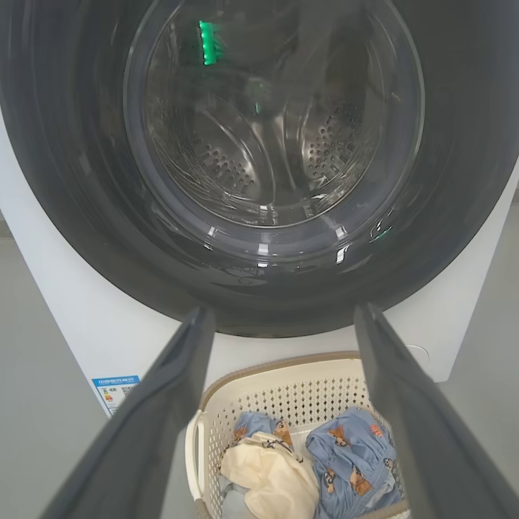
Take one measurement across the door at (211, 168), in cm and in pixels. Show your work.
True size ≈ 45.8 cm
Edge pixels: (21, 168), (512, 168)
Size in pixels = 512 - 21 = 491 px
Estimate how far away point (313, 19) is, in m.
0.329
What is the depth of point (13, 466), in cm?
50.7
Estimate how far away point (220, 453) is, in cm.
47.5
